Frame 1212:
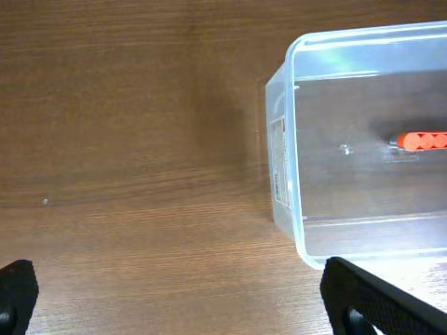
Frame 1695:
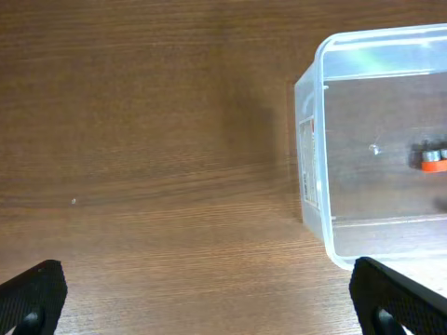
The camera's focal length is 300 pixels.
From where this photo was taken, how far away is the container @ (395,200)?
332mm
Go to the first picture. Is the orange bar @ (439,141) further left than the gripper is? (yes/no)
No
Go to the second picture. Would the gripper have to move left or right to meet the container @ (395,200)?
Right
